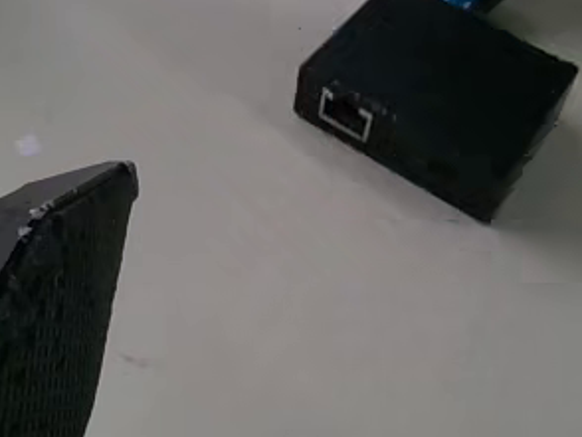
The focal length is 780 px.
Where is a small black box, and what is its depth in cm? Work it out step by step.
Position in the image: (418, 84)
Edge pixels: (335, 33), (536, 148)
Apparent size = √((536 − 335)² + (148 − 33)²) = 232 px
Real size ≈ 6.1 cm
Distance from the camera = focal length × real size / apparent size = 780 × 6.1 / 232 = 20.5 cm
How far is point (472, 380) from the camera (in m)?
0.175
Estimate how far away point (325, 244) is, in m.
0.194
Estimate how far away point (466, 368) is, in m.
0.177
